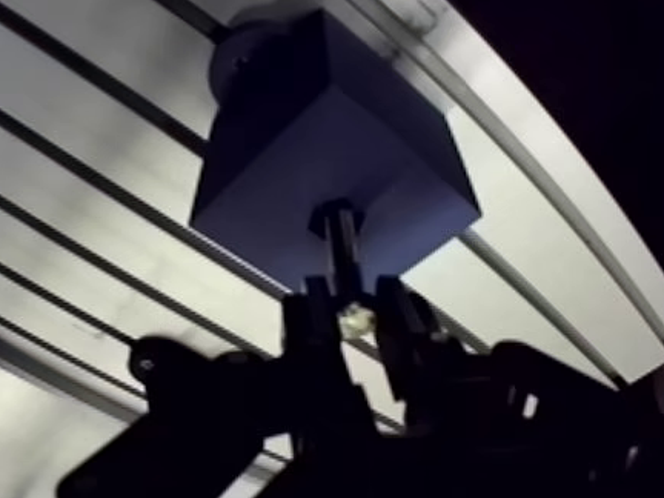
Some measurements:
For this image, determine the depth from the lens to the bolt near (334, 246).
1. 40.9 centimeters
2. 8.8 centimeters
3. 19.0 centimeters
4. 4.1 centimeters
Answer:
3. 19.0 centimeters
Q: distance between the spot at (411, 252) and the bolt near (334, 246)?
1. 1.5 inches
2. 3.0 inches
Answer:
1. 1.5 inches
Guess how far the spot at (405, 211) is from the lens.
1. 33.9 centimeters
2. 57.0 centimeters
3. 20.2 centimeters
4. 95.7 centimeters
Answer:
3. 20.2 centimeters
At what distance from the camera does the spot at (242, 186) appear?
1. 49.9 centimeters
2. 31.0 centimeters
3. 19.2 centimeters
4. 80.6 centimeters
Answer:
3. 19.2 centimeters
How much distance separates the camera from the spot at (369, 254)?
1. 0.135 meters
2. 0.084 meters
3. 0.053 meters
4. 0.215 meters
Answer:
4. 0.215 meters
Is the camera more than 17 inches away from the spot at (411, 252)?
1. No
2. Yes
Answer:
1. No
